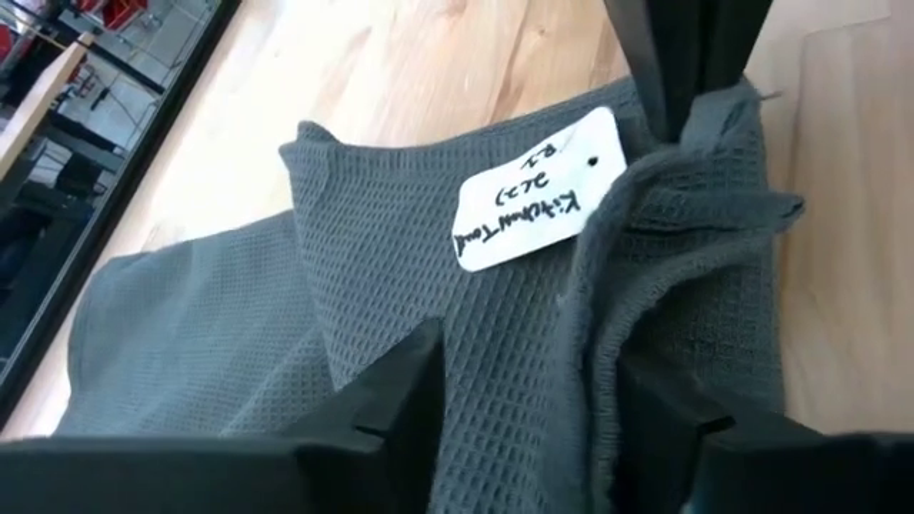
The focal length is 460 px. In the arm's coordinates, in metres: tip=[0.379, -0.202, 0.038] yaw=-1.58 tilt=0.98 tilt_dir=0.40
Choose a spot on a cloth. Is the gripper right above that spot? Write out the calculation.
Cloth: at (236, 321)
Where the gripper would land: (525, 356)
Gap right in the picture ≈ -0.194 m
Gap up in the picture ≈ 0.064 m
Picture right, in the arm's axes = (cos(yaw), sin(yaw)) = (cos(-1.58), sin(-1.58)) = (-0.009, -1.000)
Picture up, in the arm's axes = (-sin(yaw), cos(yaw)) = (1.000, -0.009)
Move = gap right * picture right + gap up * picture up = -0.194 * (-0.009, -1.000) + 0.064 * (1.000, -0.009) = (0.066, 0.193) m
Target = tip + move = (0.379, -0.202) + (0.066, 0.193) = (0.445, -0.009) m
Length of the move = sqrt(0.066^2 + 0.193^2) = 0.204 m
Lined up (within 0.02 m)? 0.204 >= 0.02, so no
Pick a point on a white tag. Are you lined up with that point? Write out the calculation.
White tag: at (569, 163)
Where the gripper would land: (525, 356)
Gap right in the picture ≈ 0.023 m
Gap up in the picture ≈ 0.042 m
Picture right, in the arm's axes = (cos(yaw), sin(yaw)) = (cos(-1.58), sin(-1.58)) = (-0.009, -1.000)
Picture up, in the arm's axes = (-sin(yaw), cos(yaw)) = (1.000, -0.009)
Move = gap right * picture right + gap up * picture up = 0.023 * (-0.009, -1.000) + 0.042 * (1.000, -0.009) = (0.042, -0.023) m
Target = tip + move = (0.379, -0.202) + (0.042, -0.023) = (0.421, -0.225) m
Length of the move = sqrt(0.042^2 + (-0.023)^2) = 0.048 m
Lined up (within 0.02 m)? 0.048 >= 0.02, so no
